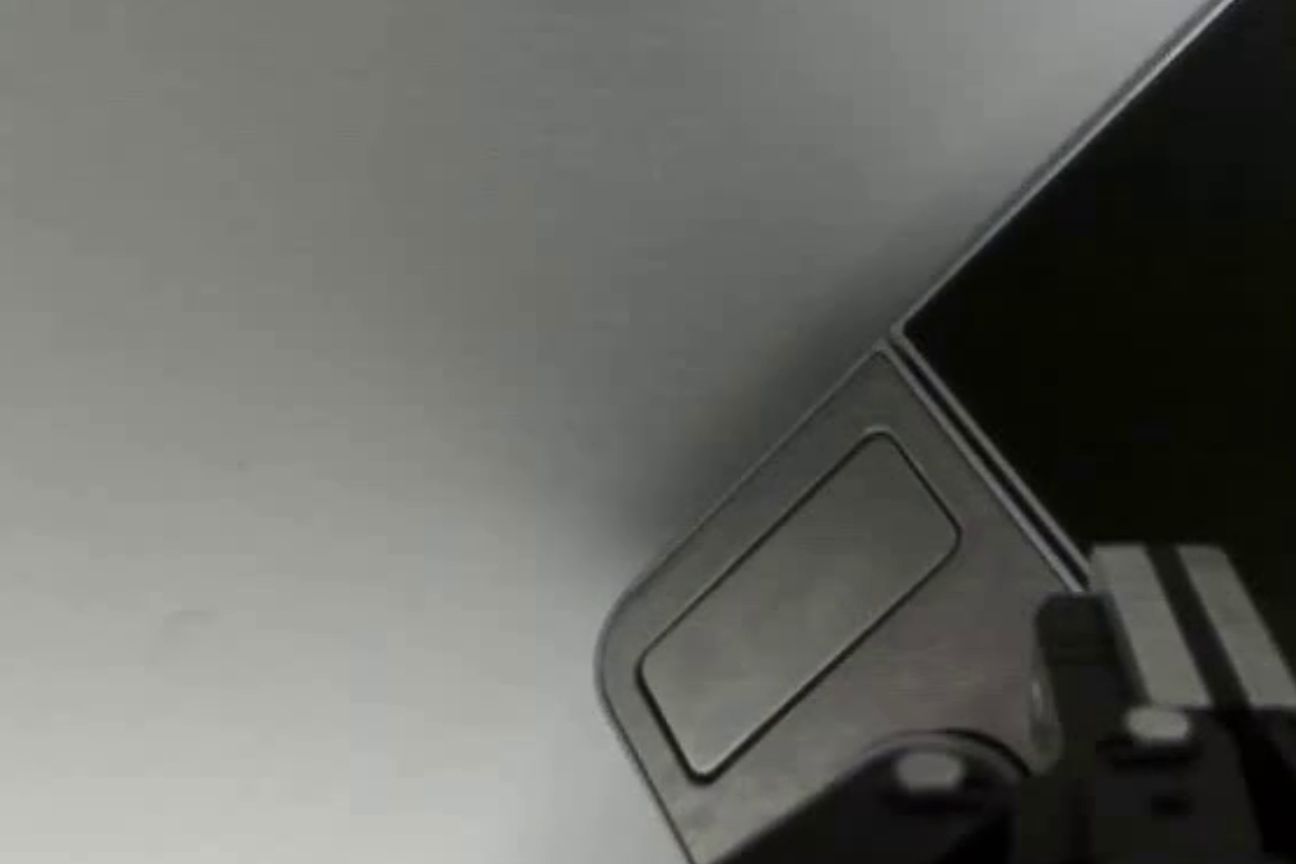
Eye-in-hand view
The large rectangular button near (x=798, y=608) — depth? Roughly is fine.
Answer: 26 centimetres
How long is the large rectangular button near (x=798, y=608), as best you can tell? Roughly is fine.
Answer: 6 centimetres
